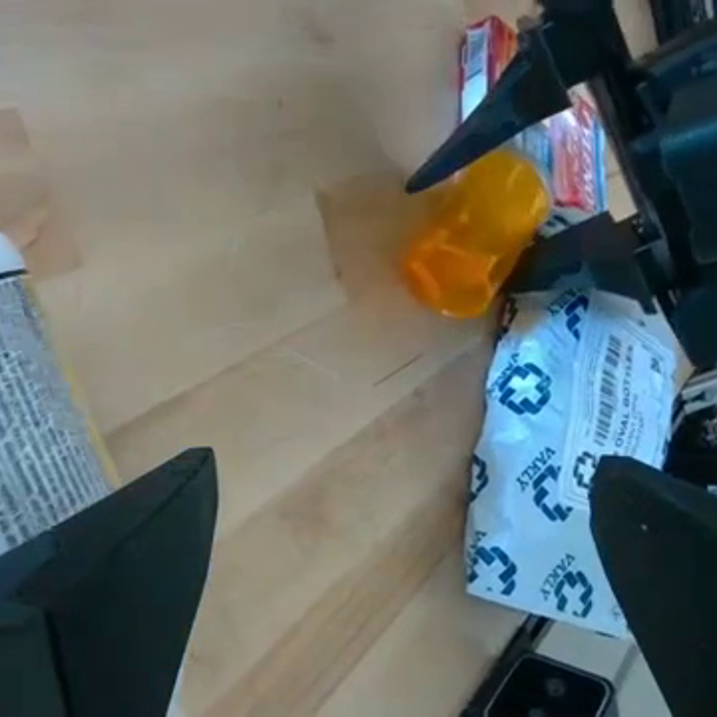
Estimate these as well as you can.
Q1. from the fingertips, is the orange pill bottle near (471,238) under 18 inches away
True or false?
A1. true

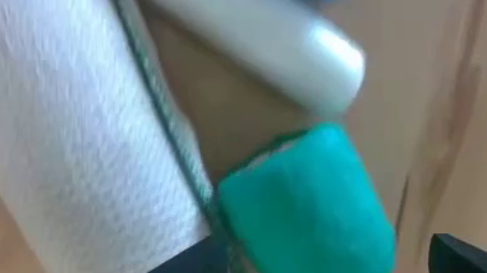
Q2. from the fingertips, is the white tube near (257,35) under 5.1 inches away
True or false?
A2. true

